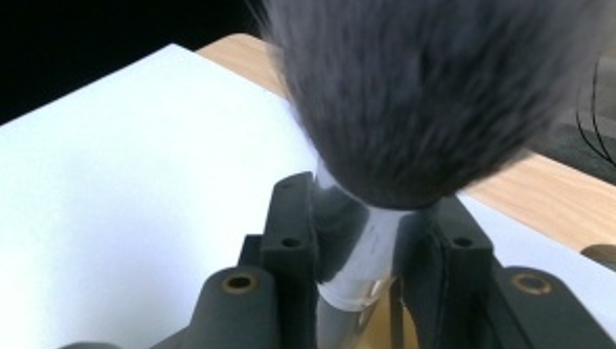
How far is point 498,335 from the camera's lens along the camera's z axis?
0.07 m

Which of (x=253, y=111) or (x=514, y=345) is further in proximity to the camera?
(x=253, y=111)

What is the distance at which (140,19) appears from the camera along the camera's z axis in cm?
89.9

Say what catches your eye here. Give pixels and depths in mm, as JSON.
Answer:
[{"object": "brush", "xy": [366, 247], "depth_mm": 83}]

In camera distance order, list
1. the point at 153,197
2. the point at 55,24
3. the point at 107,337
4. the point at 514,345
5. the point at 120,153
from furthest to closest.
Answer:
the point at 55,24, the point at 120,153, the point at 153,197, the point at 107,337, the point at 514,345

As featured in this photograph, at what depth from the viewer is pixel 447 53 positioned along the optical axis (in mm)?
53

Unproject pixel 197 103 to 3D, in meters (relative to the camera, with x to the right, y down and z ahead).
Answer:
(-0.117, -0.075, 0.486)

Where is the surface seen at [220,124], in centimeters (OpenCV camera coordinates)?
(-8.6, -4.9, 45.1)

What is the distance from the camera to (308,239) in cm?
7.9

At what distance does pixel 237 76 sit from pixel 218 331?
0.48 meters

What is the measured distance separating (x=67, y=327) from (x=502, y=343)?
31.1cm

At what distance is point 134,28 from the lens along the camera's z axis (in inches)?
35.36

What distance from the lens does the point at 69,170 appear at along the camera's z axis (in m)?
0.42

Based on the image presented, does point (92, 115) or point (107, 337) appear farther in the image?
point (92, 115)

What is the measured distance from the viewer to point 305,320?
7.8cm

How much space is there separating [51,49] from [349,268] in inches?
35.00

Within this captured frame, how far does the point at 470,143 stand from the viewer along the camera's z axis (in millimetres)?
59

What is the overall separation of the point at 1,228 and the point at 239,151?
20.7cm
